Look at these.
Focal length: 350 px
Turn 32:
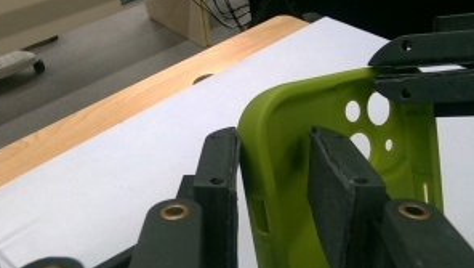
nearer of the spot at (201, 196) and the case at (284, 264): The spot at (201, 196)
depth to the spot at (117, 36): 199.2 centimeters
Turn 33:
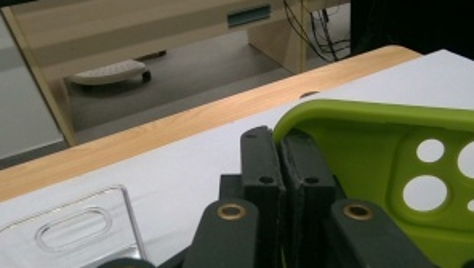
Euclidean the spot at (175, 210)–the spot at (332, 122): 28.0 centimeters
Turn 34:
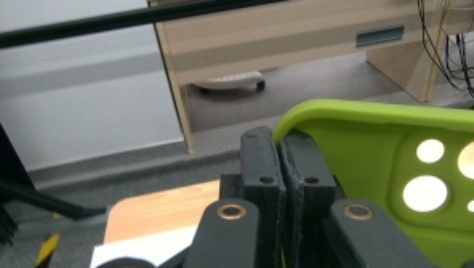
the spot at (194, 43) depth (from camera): 137.6 centimeters
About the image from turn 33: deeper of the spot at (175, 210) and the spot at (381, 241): The spot at (175, 210)
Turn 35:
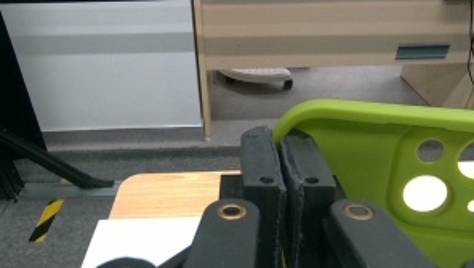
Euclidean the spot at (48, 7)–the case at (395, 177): 138.8 centimeters
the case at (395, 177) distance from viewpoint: 11.5 centimeters
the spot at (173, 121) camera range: 152.1 centimeters
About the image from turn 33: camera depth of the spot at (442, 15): 131.1 centimeters
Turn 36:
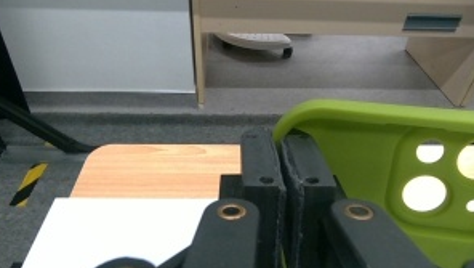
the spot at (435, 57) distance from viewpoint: 171.2 centimeters
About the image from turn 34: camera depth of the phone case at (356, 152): 11.1 centimeters
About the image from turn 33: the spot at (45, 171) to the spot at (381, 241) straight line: 49.0 centimeters
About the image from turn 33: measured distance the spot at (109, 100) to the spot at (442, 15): 157.9 centimeters
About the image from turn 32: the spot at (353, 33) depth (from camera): 56.2 centimeters
